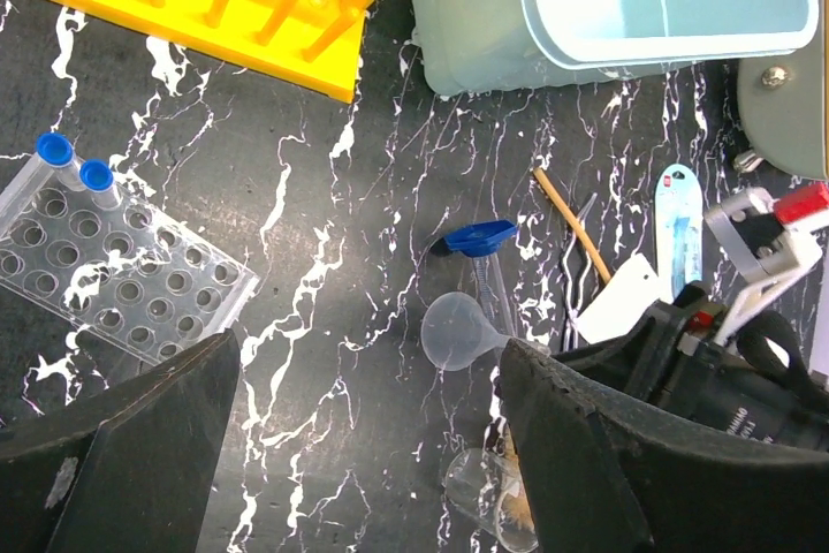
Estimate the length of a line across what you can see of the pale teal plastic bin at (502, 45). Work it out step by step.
Physical size ≈ 27.4 cm
Opposite edges: (421, 47), (798, 47)
Size in the image = 798 - 421 = 377 px
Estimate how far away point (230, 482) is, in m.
0.331
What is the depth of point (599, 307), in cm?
47.6
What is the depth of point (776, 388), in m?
0.232
